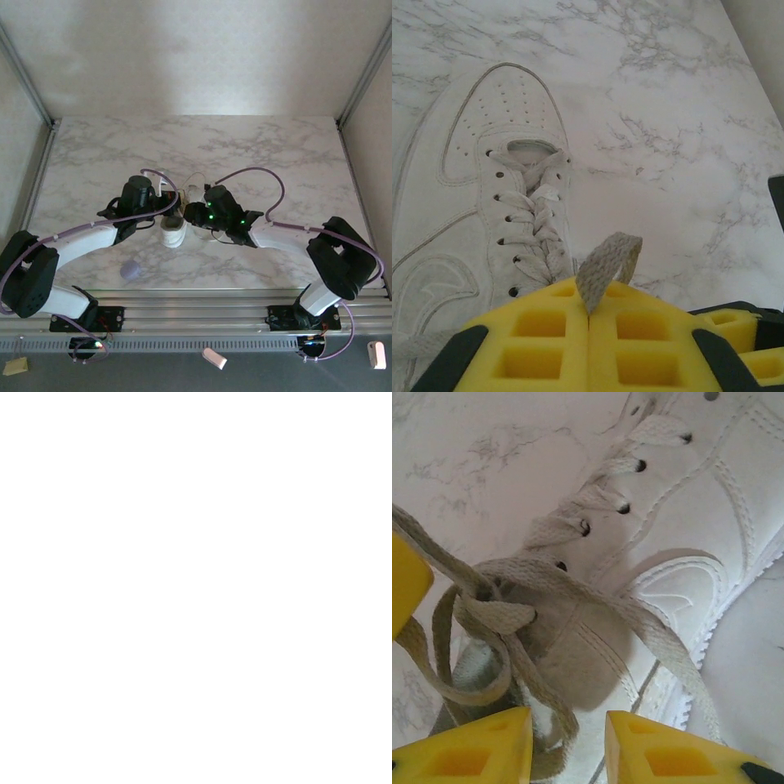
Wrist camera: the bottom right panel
[request] Depth-wise, how much farther is point (580, 551) than point (407, 767)? Reply in plain English.
[reply] Along the optical axis, point (580, 551) is offset behind point (407, 767) by 4.7 cm.
[request] How far is point (434, 502) from me, looking through this camera? Reply in plain English.
[reply] Measured from the camera, point (434, 502) is 35.7 cm away.
[request] Of the two, point (393, 558) and point (409, 417), which one is farther back? Reply in plain English.
[reply] Comparing how far point (393, 558) and point (409, 417) are from the camera, the farther is point (409, 417).
[request] depth from camera for point (644, 566)
Reply in plain English.
[reply] The camera is separated from point (644, 566) by 10.6 cm.
[request] Give me the depth of point (533, 466). Reply in plain English.
[reply] The distance from the camera to point (533, 466) comes out to 25.9 cm.
